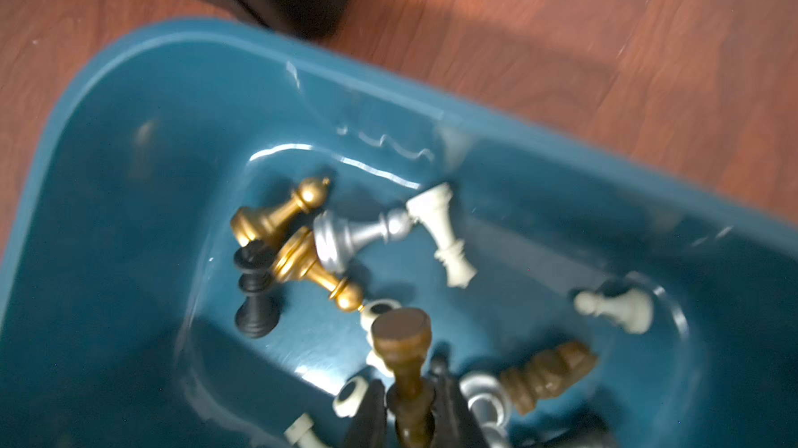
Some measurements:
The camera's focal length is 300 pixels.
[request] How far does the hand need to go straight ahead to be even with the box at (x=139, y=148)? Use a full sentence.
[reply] Along the gripper's pointing direction, the box at (x=139, y=148) lies ahead of the fingertips by 40 mm.
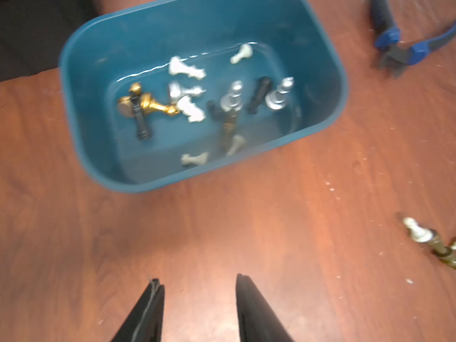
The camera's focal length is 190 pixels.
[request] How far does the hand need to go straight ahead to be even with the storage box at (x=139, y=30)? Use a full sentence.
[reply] Along the gripper's pointing direction, the storage box at (x=139, y=30) lies ahead of the fingertips by 180 mm.
